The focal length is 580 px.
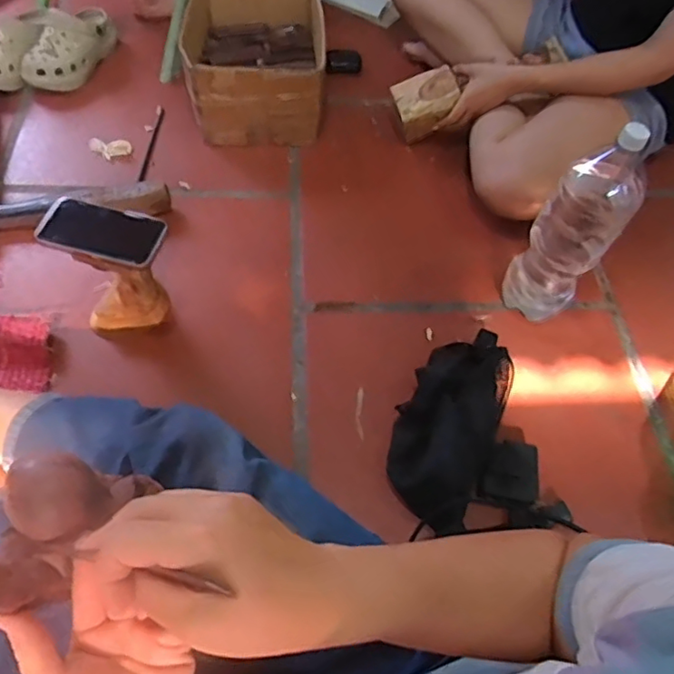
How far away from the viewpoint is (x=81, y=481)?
1.111 feet

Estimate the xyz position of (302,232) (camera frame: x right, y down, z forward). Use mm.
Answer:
(-58, -175, 963)

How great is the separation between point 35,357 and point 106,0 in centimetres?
90.0

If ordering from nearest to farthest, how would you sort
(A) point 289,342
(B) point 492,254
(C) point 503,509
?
1. (C) point 503,509
2. (A) point 289,342
3. (B) point 492,254

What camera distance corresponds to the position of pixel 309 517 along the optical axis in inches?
20.84

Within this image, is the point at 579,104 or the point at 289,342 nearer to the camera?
the point at 289,342

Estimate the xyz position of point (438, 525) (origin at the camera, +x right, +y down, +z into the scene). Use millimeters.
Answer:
(124, 230, 710)

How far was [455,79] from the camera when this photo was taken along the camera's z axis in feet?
3.285

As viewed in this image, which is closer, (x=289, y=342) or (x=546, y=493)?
(x=546, y=493)

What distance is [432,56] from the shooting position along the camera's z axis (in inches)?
45.24

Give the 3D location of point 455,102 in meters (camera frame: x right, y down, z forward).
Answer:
(0.207, -0.411, 1.002)

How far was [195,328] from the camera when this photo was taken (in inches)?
34.01

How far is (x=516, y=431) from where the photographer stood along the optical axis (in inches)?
30.87

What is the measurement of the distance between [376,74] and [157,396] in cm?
80.2

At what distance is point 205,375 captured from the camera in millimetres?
830

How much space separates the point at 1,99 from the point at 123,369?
2.006 feet

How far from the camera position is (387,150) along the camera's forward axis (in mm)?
1083

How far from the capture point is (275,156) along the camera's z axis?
1.052 m

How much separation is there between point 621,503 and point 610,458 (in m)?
0.060

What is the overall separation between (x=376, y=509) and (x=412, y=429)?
0.115m

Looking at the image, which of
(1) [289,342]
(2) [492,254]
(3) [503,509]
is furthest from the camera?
(2) [492,254]

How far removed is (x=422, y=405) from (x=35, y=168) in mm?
786

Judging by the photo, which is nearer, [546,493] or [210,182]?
[546,493]
